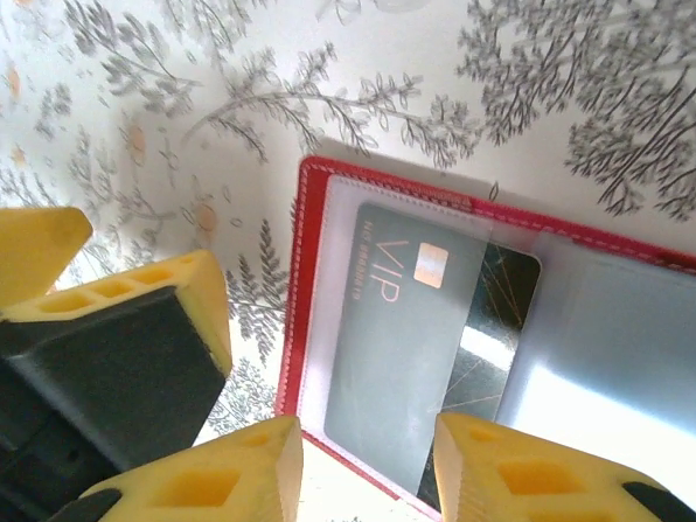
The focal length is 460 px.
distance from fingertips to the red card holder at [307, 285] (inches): 3.1
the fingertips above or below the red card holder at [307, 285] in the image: below
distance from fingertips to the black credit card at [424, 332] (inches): 2.0
